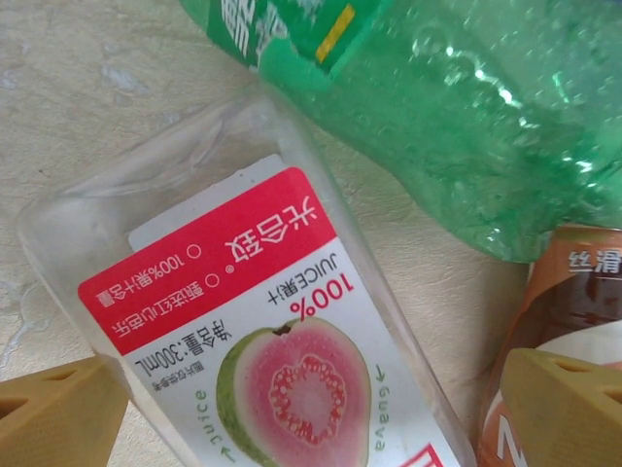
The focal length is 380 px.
Q1. For the crumpled green bottle located at (486,126) and the guava juice bottle located at (281,350), which is farther from the gripper's fingertips?
A1. The crumpled green bottle.

Q2. To withdraw sideways from the brown-labelled bottle located at (573,292), should the gripper move to the left or to the right?
A2. Left.

Q3. compared to the brown-labelled bottle located at (573,292), is the crumpled green bottle located at (486,126) farther from or closer to the camera?
A3. Closer.

